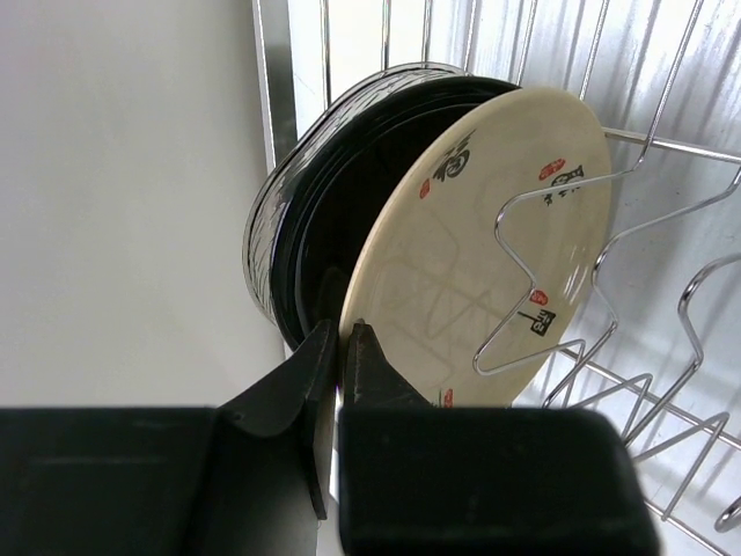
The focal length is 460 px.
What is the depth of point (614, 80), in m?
0.192
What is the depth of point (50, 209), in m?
0.349
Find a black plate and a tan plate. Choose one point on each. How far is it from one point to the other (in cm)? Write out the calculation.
Black plate: at (349, 182), depth ≈ 15.6 cm
Tan plate: at (433, 284), depth ≈ 17.1 cm
Difference across the image ≈ 4.7 cm
Depth difference = 17.1 - 15.6 = 1.5 cm
Distance = √(difference across the image² + depth difference²) = √(4.7² + 1.5²) = 4.9 cm
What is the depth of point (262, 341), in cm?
55.4
